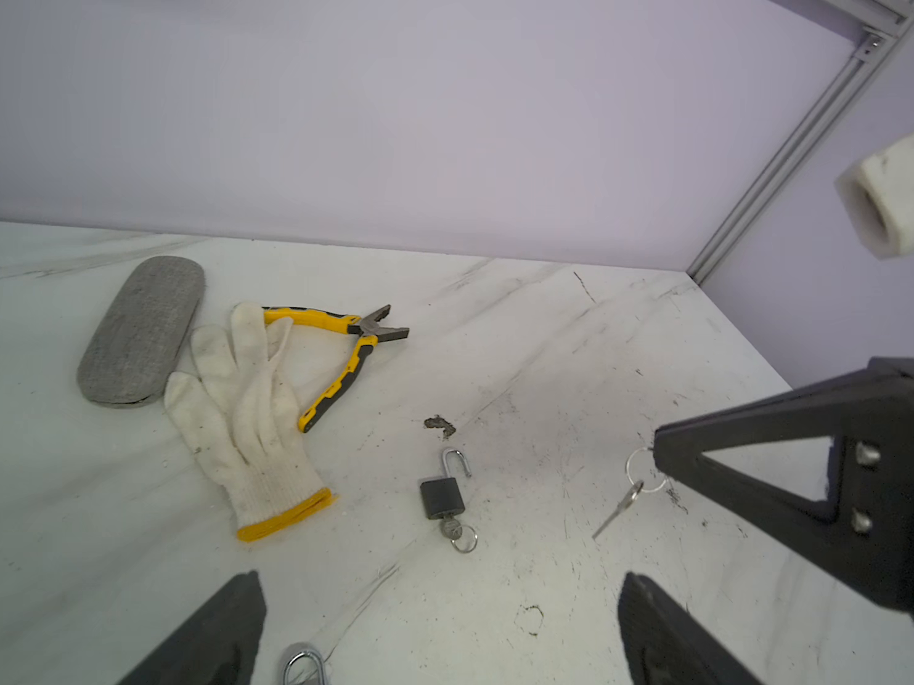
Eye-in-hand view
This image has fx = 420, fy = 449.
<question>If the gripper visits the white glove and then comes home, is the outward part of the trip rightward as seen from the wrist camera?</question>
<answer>No.</answer>
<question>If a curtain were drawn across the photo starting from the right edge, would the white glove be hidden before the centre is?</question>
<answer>No.</answer>
